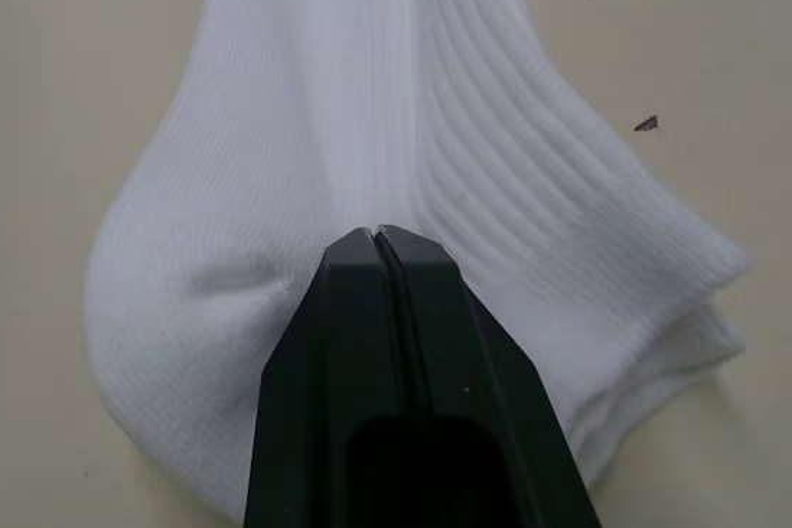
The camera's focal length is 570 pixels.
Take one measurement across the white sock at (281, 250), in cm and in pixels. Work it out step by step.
True size ≈ 9.3 cm
Opposite edges: (97, 375), (552, 69)
Apparent size = √((552 − 97)² + (375 − 69)²) = 548 px
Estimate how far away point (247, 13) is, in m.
0.132
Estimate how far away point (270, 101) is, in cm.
11.5
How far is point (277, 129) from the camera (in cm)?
11.0
